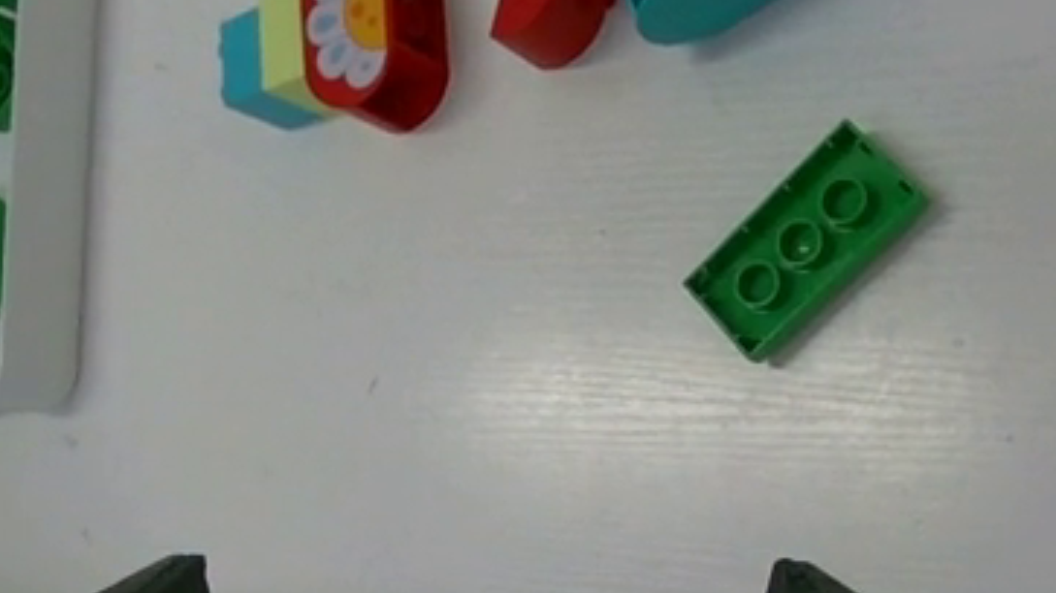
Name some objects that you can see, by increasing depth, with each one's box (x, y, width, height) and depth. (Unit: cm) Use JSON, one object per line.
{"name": "green toy brick", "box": [684, 122, 244, 238], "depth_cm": 31.2}
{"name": "blue toy brick", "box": [218, 9, 105, 122], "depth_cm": 39.9}

